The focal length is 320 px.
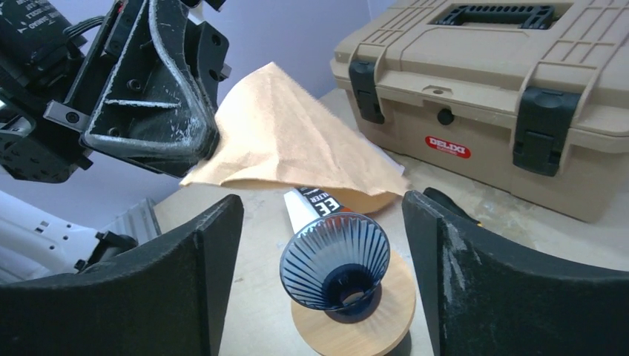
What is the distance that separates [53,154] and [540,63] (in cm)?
48.0

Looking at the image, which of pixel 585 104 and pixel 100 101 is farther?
pixel 585 104

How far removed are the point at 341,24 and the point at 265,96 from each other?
30.59 inches

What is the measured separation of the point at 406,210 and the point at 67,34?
0.257 meters

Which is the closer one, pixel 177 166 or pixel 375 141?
pixel 177 166

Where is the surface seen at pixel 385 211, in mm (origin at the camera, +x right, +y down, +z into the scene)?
(109, 50, 542)

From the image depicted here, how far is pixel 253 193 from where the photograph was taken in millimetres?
677

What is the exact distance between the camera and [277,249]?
1.814 feet

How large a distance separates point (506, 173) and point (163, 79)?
461mm

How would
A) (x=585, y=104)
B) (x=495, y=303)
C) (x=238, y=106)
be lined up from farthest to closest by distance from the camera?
(x=585, y=104) > (x=238, y=106) > (x=495, y=303)

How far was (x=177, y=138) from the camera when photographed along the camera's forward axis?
5.63 inches

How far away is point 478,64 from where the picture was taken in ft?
1.282

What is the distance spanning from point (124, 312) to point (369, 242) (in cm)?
24.6

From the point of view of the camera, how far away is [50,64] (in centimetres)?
22.0

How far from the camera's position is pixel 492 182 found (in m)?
0.498

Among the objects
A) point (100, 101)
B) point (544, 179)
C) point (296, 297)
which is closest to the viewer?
point (100, 101)

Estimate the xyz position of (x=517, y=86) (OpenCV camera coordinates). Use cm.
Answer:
(22.6, -11.0, 36.5)

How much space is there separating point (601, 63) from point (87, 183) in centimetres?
86.9

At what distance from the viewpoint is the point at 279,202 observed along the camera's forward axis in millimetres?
634

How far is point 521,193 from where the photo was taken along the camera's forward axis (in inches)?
18.52

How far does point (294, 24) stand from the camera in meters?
0.765

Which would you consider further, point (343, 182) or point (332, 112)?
point (332, 112)

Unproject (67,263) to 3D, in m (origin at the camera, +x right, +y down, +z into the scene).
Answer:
(-0.341, 0.110, 0.428)
